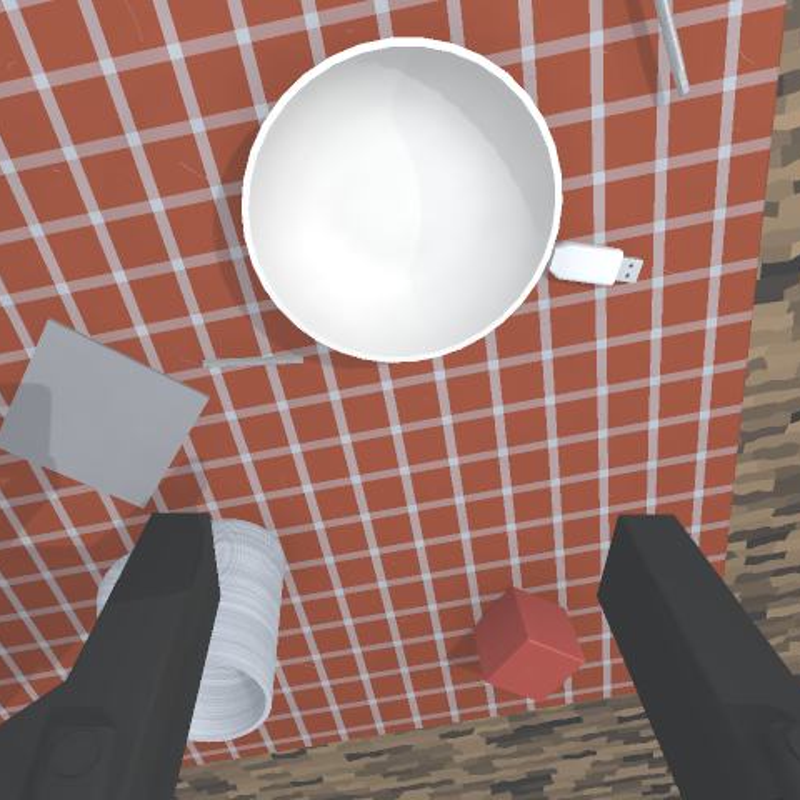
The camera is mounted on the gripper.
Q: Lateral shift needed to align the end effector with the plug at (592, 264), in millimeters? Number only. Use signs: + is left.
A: -110
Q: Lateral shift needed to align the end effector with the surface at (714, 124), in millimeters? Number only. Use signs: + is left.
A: -159
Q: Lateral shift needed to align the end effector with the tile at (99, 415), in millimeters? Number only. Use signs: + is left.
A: 153
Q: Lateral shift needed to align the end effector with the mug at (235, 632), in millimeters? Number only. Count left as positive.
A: 73
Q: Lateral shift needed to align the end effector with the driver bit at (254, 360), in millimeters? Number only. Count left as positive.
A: 64
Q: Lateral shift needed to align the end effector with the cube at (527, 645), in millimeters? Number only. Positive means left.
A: -96
